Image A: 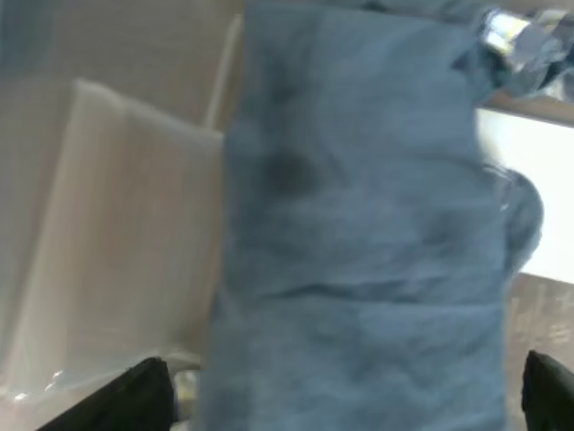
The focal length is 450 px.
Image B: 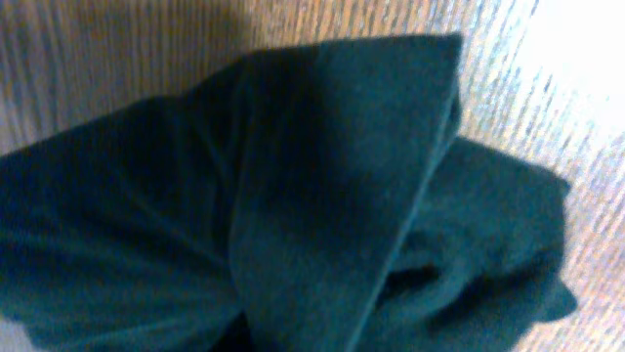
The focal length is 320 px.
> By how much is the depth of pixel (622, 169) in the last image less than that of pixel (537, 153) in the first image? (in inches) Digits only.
4.8
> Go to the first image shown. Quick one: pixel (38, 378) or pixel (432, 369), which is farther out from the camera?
pixel (38, 378)
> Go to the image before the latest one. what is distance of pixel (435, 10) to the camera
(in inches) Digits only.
7.0
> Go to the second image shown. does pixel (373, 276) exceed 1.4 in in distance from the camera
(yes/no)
yes
